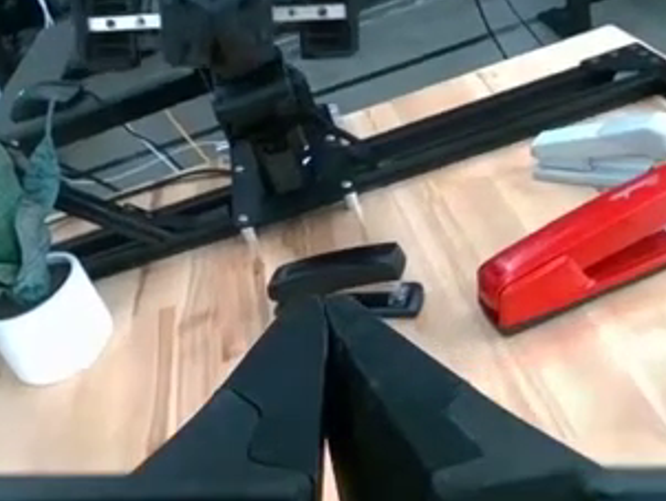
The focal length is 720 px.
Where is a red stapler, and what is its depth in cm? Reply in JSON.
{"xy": [640, 226], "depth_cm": 47.6}
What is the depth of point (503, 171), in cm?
65.2
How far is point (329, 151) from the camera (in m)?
0.724
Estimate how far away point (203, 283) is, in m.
0.665
